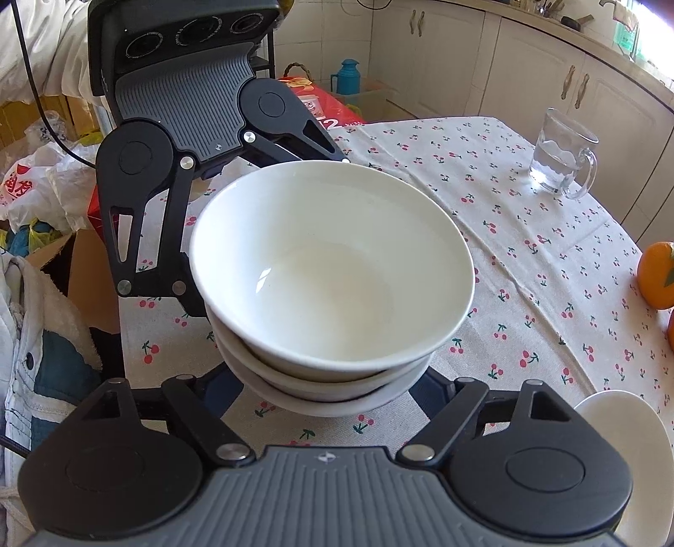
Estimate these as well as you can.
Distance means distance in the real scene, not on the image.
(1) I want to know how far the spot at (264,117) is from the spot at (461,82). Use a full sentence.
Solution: The 3D distance between the spot at (264,117) and the spot at (461,82) comes to 1360mm.
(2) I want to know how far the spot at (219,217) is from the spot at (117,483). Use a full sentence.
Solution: The 3D distance between the spot at (219,217) and the spot at (117,483) comes to 98mm.
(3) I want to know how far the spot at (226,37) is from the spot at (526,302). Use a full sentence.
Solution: The 3D distance between the spot at (226,37) and the spot at (526,302) comes to 274mm.
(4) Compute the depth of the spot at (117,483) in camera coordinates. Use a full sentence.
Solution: Seen from the camera, the spot at (117,483) lies at a depth of 40mm.
